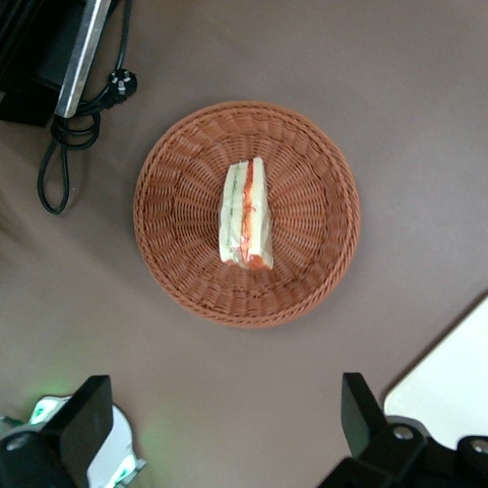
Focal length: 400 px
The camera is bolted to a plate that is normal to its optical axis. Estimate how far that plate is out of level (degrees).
14

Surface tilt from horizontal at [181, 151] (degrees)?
58

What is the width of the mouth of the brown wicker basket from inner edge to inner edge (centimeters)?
27.3

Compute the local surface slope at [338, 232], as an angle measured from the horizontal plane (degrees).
58

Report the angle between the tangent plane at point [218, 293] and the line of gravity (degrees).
37

